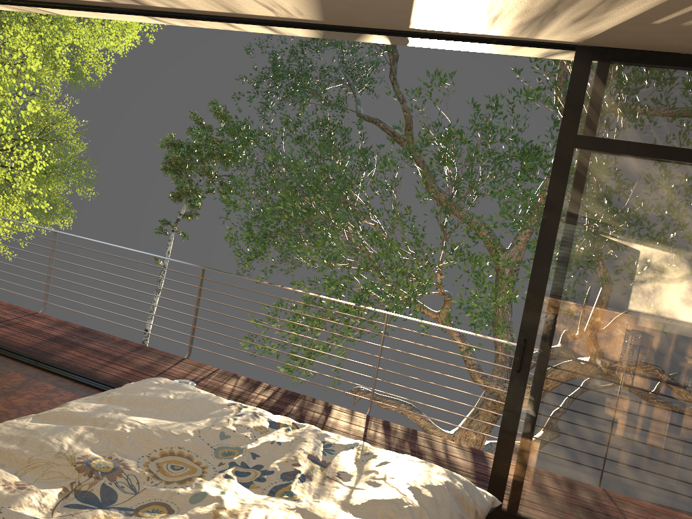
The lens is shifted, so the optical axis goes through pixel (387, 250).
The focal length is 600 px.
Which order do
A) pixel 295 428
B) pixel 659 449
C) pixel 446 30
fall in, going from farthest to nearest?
pixel 446 30, pixel 659 449, pixel 295 428

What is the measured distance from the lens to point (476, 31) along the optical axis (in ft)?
9.64

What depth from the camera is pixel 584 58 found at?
2.92m

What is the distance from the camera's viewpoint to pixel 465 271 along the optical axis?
24.4ft

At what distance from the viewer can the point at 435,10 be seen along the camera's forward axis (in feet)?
8.33

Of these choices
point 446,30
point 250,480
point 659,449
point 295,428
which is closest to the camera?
point 250,480

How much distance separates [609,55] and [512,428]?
190 centimetres

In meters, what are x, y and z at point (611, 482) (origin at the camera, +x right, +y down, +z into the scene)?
(1.08, 1.12, 2.89)

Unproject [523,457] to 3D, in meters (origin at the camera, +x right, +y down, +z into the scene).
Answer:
(0.69, 1.05, 3.03)

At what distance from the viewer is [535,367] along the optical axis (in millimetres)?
3010

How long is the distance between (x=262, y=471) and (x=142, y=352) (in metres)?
3.28

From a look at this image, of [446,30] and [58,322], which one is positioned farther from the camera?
[58,322]

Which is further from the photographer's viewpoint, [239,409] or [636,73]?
[636,73]

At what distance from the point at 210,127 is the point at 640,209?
22554 mm

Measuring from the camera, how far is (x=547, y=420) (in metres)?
2.99

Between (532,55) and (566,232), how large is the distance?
133 cm

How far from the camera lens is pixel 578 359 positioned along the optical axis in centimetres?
294

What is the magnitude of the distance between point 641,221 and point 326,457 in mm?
1812

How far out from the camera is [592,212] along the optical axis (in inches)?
115

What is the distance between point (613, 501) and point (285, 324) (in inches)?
255

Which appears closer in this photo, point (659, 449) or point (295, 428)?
point (295, 428)

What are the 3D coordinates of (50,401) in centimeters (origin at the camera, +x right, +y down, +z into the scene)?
(-206, 92, 364)

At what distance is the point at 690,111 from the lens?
2.77 metres
